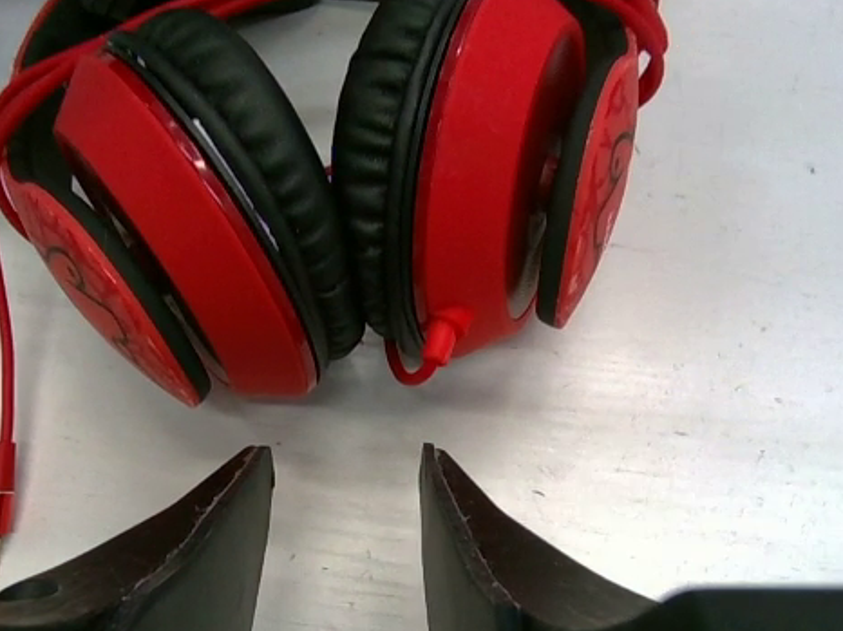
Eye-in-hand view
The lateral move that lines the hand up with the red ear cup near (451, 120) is 2cm right.
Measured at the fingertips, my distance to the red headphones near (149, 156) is 7cm.
